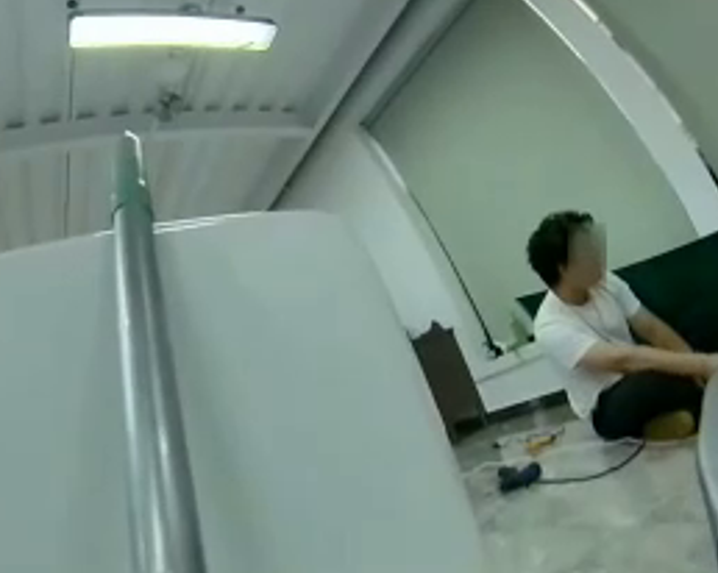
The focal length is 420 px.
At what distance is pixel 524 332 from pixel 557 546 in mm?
2237

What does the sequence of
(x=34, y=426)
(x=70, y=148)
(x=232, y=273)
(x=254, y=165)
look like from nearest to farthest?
(x=34, y=426) < (x=232, y=273) < (x=70, y=148) < (x=254, y=165)

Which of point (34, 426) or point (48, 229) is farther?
point (48, 229)

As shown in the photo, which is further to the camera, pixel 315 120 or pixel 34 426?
pixel 315 120

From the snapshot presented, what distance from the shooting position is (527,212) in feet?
9.693

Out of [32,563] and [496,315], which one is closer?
[32,563]

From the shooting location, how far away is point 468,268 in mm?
3268

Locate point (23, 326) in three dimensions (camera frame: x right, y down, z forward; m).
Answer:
(-0.138, 0.008, 0.141)

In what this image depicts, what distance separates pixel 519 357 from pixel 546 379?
0.229 m

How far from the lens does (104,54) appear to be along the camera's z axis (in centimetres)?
218.8

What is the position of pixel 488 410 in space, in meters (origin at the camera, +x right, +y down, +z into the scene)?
(0.960, 0.832, 3.111)

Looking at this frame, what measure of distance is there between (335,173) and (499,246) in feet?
4.895

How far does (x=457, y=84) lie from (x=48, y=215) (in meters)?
3.175

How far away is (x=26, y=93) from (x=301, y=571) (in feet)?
9.570

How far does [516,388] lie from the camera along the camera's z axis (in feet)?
9.729

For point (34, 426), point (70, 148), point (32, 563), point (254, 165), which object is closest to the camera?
point (32, 563)

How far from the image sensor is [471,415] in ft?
10.215

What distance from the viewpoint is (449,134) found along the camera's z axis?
323.8cm

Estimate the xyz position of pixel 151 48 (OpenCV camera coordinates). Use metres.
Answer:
(-1.095, -1.532, 2.368)

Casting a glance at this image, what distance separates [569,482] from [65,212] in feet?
12.042

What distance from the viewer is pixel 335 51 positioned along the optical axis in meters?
3.276

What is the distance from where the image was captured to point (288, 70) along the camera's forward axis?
3192 mm

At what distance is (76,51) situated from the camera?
2.046 m
